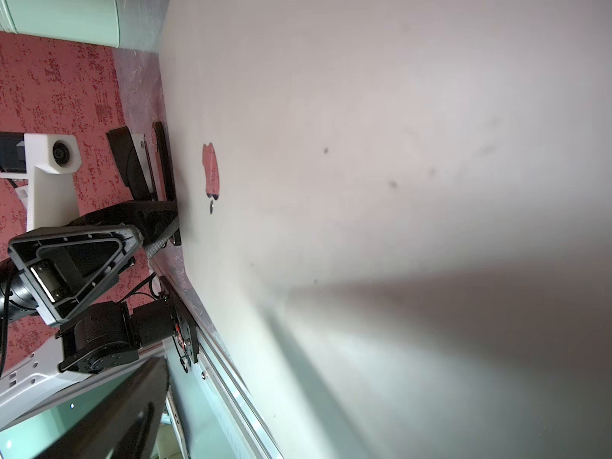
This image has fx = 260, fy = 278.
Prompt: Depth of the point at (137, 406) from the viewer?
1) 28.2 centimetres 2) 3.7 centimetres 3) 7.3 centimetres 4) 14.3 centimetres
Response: 3)

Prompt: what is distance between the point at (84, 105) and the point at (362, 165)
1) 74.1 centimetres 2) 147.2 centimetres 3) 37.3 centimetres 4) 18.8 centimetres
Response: 1)

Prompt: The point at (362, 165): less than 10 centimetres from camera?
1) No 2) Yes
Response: 2)

